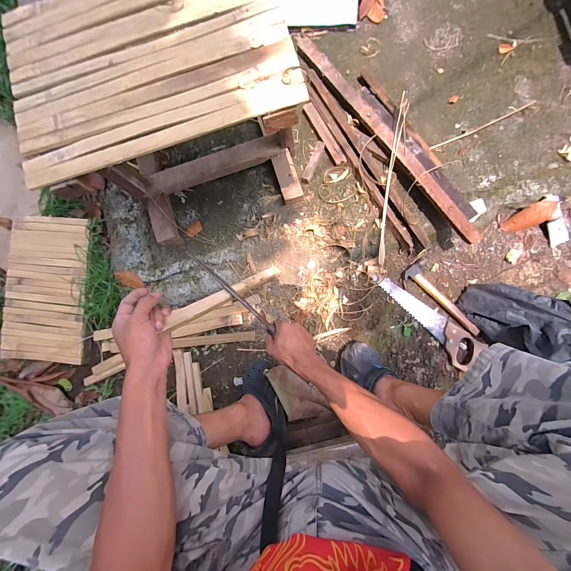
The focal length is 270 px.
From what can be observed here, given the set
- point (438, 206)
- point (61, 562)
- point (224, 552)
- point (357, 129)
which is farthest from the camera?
point (357, 129)

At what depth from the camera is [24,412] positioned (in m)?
0.832

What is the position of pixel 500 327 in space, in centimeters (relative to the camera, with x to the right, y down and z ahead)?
(54.5, 10.5, 67.8)

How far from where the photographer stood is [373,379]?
0.617m

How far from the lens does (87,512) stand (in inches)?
12.64

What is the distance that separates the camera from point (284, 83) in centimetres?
43.7

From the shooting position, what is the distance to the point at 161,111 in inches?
18.24

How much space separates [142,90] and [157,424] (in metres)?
0.541

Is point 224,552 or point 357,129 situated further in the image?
point 357,129

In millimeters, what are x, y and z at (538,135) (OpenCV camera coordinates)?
(689, -410, 730)

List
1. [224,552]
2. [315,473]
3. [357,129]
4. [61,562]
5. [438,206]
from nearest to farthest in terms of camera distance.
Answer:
1. [61,562]
2. [224,552]
3. [315,473]
4. [438,206]
5. [357,129]

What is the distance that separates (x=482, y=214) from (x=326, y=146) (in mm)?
475

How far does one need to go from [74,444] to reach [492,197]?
102.2 centimetres

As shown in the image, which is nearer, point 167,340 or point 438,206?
point 167,340

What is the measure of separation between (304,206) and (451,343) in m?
0.563

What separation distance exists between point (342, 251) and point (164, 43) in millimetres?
580

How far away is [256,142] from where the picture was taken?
76.1 centimetres

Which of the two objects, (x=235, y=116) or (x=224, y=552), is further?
(x=235, y=116)

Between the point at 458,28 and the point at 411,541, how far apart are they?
1.225m

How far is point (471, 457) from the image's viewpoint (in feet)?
1.159

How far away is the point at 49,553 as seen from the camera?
29.8 cm

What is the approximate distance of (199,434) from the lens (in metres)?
0.511

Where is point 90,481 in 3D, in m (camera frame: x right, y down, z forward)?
(-0.241, 0.242, 0.330)
